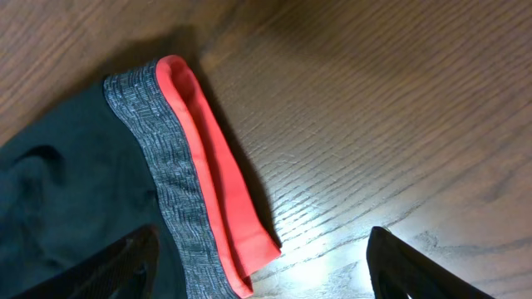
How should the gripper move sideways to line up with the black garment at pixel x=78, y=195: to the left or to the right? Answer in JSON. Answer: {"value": "left"}
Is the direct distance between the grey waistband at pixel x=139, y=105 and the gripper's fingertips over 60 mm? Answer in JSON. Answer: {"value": true}
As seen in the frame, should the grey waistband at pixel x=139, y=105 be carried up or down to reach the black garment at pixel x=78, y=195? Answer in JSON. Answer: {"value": "down"}
